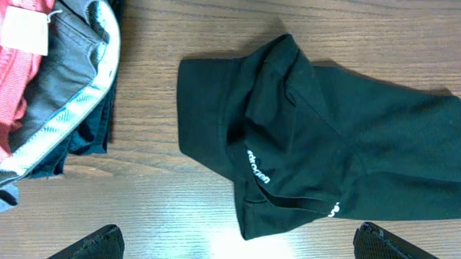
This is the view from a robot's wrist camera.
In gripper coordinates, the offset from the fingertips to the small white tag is 6.9 inches to the left, 2.3 inches up and 6.2 inches forward.
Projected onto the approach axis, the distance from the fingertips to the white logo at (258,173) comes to 6.7 inches.
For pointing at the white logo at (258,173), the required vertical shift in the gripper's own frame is down.
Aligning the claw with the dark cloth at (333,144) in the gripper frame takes 4.5 inches to the right and 2.7 inches down.
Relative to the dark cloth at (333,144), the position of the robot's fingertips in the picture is lower.
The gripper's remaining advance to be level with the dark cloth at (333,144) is 8.7 inches.
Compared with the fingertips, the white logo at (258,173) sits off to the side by 0.8 inches to the right.
